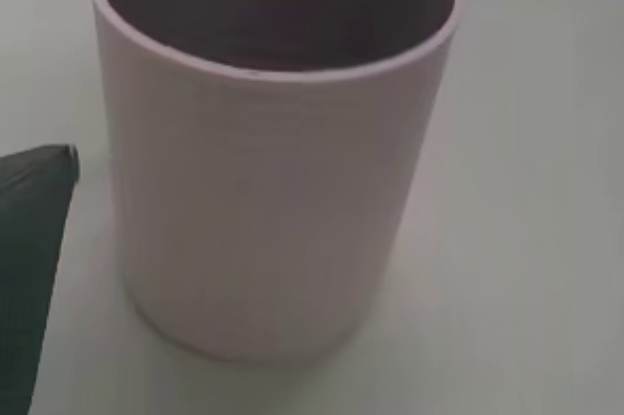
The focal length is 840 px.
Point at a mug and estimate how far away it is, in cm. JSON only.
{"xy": [273, 113], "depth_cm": 15.7}
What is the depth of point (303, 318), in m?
0.201
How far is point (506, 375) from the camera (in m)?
0.213
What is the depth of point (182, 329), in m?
0.207
